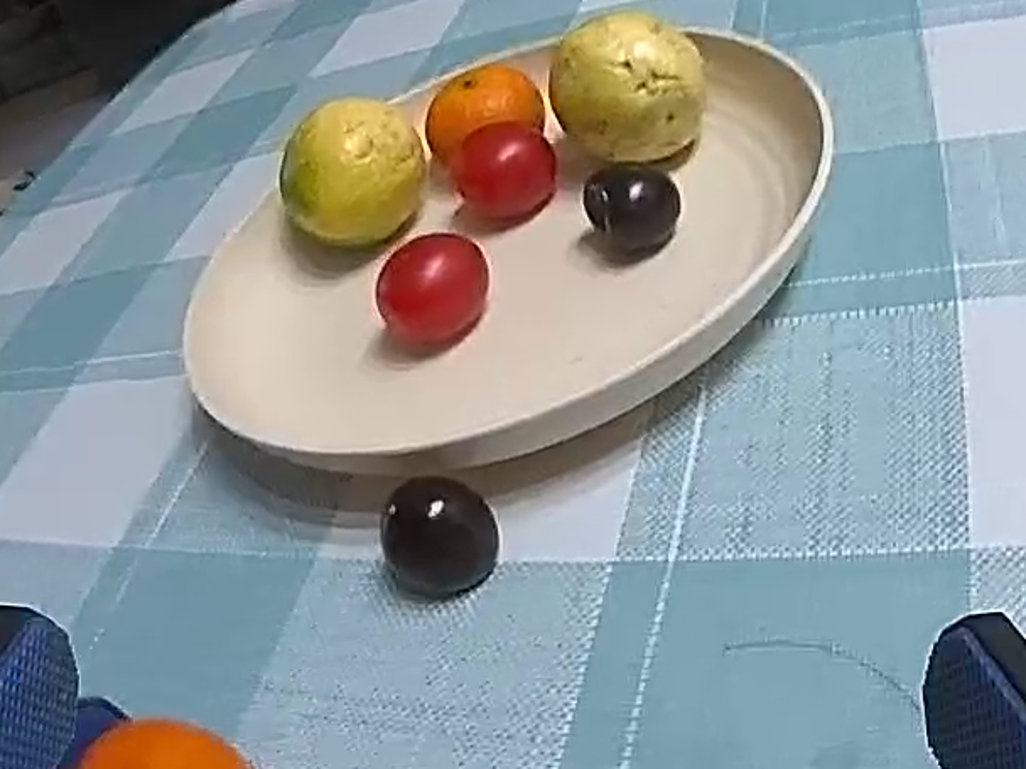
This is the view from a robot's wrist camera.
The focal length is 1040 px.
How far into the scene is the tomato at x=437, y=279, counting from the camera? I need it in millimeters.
272 millimeters
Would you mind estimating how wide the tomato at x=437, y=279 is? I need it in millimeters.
30 millimeters
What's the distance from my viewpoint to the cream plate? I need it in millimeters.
269 millimeters
